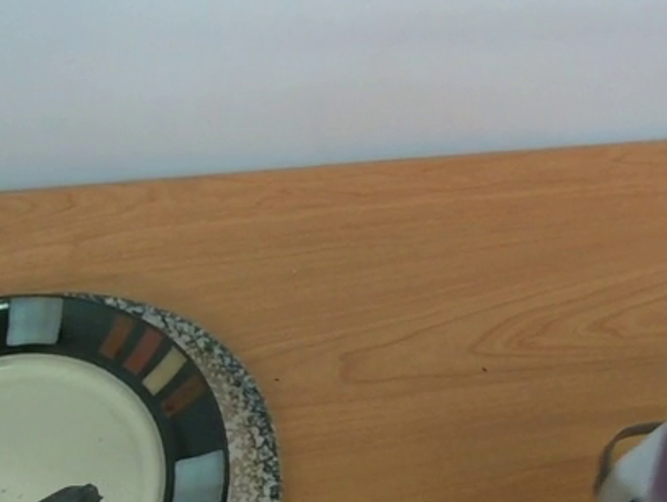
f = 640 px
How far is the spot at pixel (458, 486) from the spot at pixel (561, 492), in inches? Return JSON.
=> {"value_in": 2.5}
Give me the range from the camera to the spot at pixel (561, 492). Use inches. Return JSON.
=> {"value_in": 14.6}
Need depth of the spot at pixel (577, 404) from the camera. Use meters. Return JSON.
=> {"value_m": 0.410}
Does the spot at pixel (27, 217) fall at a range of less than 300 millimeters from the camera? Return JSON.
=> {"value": false}
